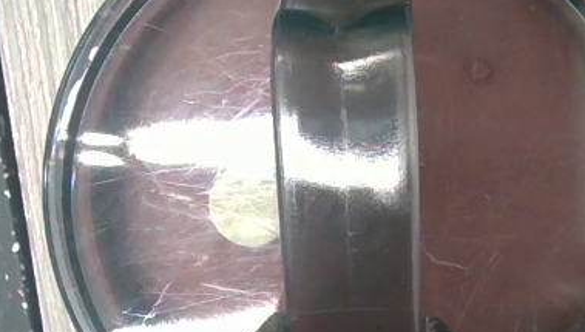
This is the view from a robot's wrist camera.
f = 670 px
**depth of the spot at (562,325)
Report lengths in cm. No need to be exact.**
15 centimeters

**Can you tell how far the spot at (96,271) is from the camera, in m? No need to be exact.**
0.16 meters

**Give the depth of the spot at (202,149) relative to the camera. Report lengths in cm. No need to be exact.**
16 centimeters

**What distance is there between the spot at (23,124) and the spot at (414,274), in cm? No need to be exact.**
28 centimeters

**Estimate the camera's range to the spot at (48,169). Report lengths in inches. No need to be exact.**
6 inches

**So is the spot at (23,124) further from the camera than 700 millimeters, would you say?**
No

